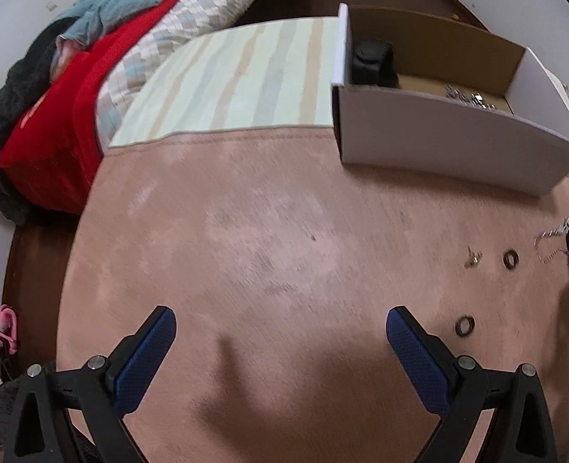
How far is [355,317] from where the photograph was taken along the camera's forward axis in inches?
5.44

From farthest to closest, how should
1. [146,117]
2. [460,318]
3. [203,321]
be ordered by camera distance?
[146,117] > [203,321] > [460,318]

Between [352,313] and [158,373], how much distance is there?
14.1 cm

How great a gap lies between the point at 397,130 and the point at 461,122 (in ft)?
0.13

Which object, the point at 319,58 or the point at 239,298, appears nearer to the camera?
the point at 239,298

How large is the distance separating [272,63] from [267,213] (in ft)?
0.57

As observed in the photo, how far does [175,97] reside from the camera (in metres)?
0.24

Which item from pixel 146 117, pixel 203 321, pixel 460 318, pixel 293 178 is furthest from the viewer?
pixel 146 117

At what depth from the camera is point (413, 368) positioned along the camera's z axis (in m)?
0.08

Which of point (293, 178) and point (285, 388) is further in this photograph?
point (293, 178)

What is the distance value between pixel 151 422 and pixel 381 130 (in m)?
0.25

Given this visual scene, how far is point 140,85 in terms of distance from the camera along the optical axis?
282 millimetres

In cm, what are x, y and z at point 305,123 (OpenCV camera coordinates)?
(1.7, -8.5, 19.1)

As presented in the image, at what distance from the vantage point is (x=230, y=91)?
22.5 cm

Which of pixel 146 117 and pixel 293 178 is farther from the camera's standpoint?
pixel 146 117

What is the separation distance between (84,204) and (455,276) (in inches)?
24.52

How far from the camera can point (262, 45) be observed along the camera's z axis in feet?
0.81

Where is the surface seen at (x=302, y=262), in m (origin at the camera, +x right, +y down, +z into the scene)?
(0.011, 0.019, 0.155)

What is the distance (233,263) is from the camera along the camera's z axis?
0.16m

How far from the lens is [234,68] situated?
0.24 meters

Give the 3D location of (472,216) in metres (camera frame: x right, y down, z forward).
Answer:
(0.128, -0.010, 0.140)

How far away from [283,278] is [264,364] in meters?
0.06

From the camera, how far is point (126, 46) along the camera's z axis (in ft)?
0.90
